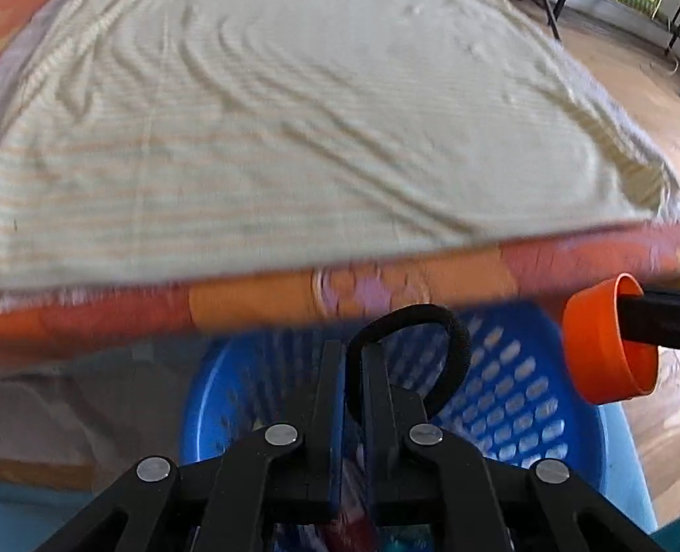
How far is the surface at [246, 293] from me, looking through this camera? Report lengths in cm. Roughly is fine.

18

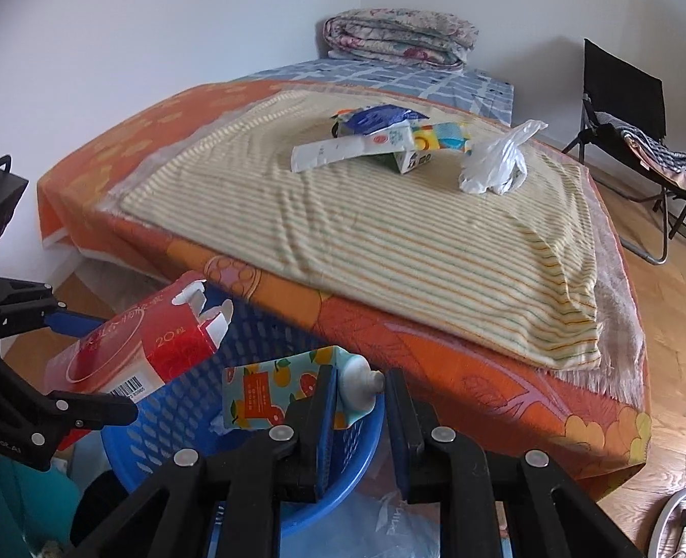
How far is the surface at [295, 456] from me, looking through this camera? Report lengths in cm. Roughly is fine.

7

